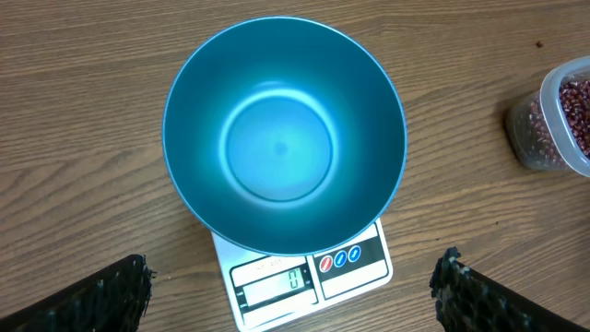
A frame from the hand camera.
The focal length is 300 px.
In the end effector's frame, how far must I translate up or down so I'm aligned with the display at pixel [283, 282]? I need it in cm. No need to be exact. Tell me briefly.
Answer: Move the gripper 14 cm down.
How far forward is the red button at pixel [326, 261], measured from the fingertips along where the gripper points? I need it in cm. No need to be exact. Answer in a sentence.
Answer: Measured along the approach axis, the fingertips are short of the red button at pixel [326, 261] by 14 cm.
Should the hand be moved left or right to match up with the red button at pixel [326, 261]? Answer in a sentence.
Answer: Compared with the jaws, the red button at pixel [326, 261] is off to the right.
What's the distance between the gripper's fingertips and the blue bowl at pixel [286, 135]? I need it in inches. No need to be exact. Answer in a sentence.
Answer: The gap from the gripper tips to the blue bowl at pixel [286, 135] is around 7 in.
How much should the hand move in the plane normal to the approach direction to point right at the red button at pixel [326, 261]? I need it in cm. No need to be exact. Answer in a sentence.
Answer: Move the gripper 3 cm to the right and 13 cm down.
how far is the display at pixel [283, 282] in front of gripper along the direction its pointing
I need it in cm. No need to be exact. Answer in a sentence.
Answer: Ignoring sideways offset, the display at pixel [283, 282] is ahead of the fingertips along the tool axis by 12 cm.
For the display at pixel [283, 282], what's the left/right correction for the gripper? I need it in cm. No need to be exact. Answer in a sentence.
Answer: The side-to-side move that centers the gripper on the display at pixel [283, 282] is 1 cm to the left.
